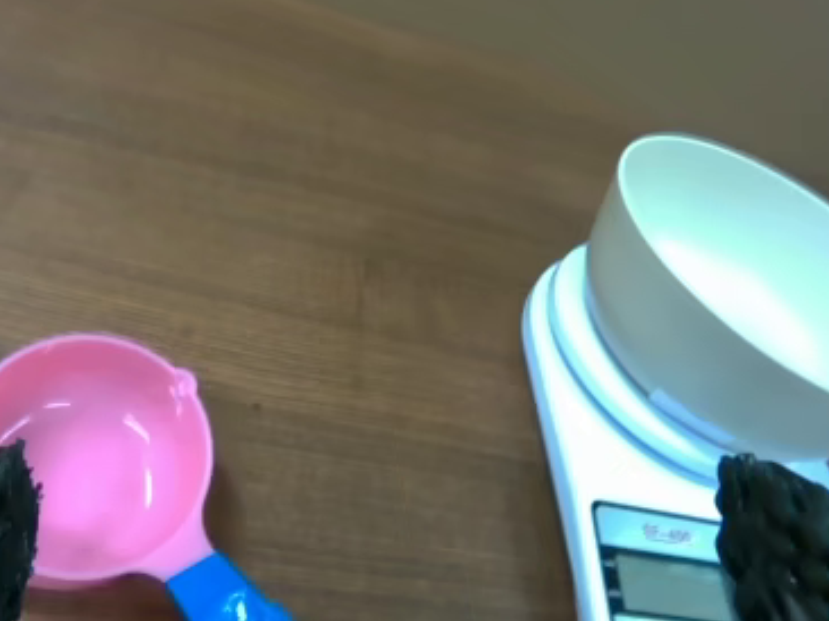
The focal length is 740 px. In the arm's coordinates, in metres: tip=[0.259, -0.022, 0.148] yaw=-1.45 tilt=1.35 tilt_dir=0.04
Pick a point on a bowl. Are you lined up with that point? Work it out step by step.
Bowl: at (823, 309)
Where the gripper would land if it went straight down: below the picture
Offset right in the picture ≈ 0.266 m
Offset up in the picture ≈ 0.209 m
Picture right, in the arm's axes = (cos(yaw), sin(yaw)) = (cos(-1.45), sin(-1.45)) = (0.121, -0.993)
Picture up, in the arm's axes = (-sin(yaw), cos(yaw)) = (0.993, 0.121)
Move = offset right · picture right + offset up · picture up = 0.266 · (0.121, -0.993) + 0.209 · (0.993, 0.121) = (0.240, -0.239) m
New position = tip + move = (0.259, -0.022) + (0.240, -0.239) = (0.499, -0.261) m
Distance to move = √(0.240² + (-0.239)²) = 0.339 m
Lined up (within 0.02 m)? 0.339 ≥ 0.02, so no
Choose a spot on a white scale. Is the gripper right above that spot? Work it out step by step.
White scale: at (630, 458)
Where the gripper would land if it went straight down: below the picture
Offset right in the picture ≈ 0.157 m
Offset up in the picture ≈ 0.126 m
Picture right, in the arm's axes = (cos(yaw), sin(yaw)) = (cos(-1.45), sin(-1.45)) = (0.121, -0.993)
Picture up, in the arm's axes = (-sin(yaw), cos(yaw)) = (0.993, 0.121)
Move = offset right · picture right + offset up · picture up = 0.157 · (0.121, -0.993) + 0.126 · (0.993, 0.121) = (0.144, -0.141) m
New position = tip + move = (0.259, -0.022) + (0.144, -0.141) = (0.403, -0.163) m
Distance to move = √(0.144² + (-0.141)²) = 0.202 m
Lined up (within 0.02 m)? 0.202 ≥ 0.02, so no
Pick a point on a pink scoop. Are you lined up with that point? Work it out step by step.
Pink scoop: at (82, 393)
Where the gripper would land if it went straight down: below the picture
Offset right in the picture ≈ -0.059 m
Offset up in the picture ≈ 0.100 m
Picture right, in the arm's axes = (cos(yaw), sin(yaw)) = (cos(-1.45), sin(-1.45)) = (0.121, -0.993)
Picture up, in the arm's axes = (-sin(yaw), cos(yaw)) = (0.993, 0.121)
Move = offset right · picture right + offset up · picture up = -0.059 · (0.121, -0.993) + 0.100 · (0.993, 0.121) = (0.092, 0.071) m
New position = tip + move = (0.259, -0.022) + (0.092, 0.071) = (0.351, 0.049) m
Distance to move = √(0.092² + 0.071²) = 0.116 m
Lined up (within 0.02 m)? 0.116 ≥ 0.02, so no
